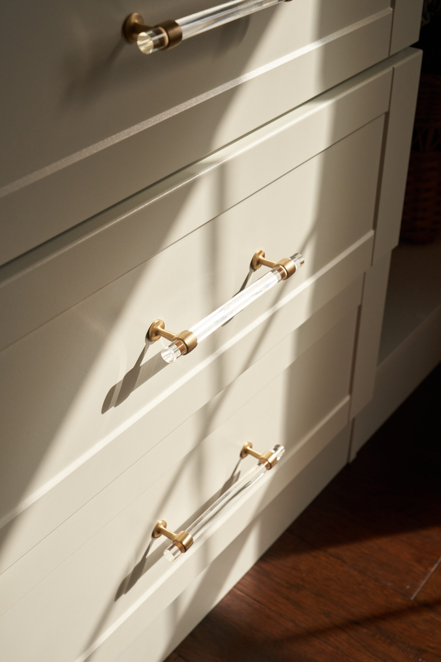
<question>The length of the brass hardware located at <141, 27> is what? Tell me briefly.</question>
<answer>around 1.6 in</answer>
<question>Not the length, the width: how wide is the clear acrylic rod located at <231, 308>? Tell me briefly.</question>
<answer>That'd be about 0.5 in.</answer>
<question>Any idea how wide the brass hardware located at <141, 27> is? Tell me briefly.</question>
<answer>Around 0.7 in, I'd say.</answer>
<question>How distant is the clear acrylic rod located at <231, 308> from the brass hardware located at <141, 27>? Tell me briefly.</question>
<answer>Close to 9.9 in.</answer>
